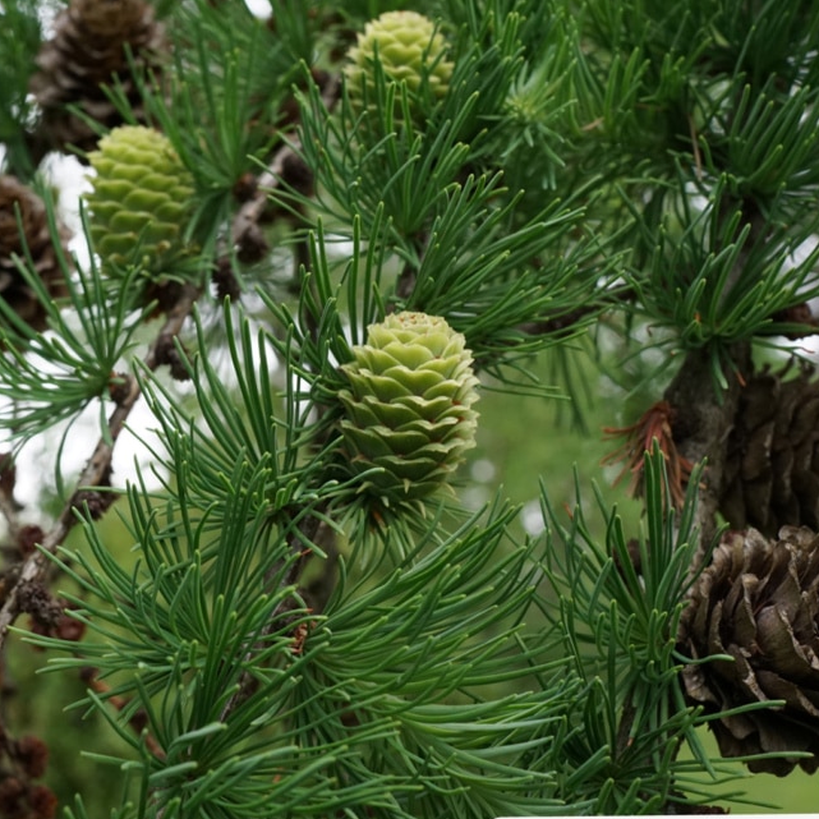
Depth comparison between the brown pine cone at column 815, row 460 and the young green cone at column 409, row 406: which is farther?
the brown pine cone
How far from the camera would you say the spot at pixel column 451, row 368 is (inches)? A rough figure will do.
8 in
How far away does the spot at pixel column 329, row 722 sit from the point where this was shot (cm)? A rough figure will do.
20 cm
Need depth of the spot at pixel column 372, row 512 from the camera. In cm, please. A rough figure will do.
21 cm
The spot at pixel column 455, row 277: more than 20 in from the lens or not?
nope
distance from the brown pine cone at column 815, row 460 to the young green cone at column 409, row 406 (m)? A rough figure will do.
0.08 m
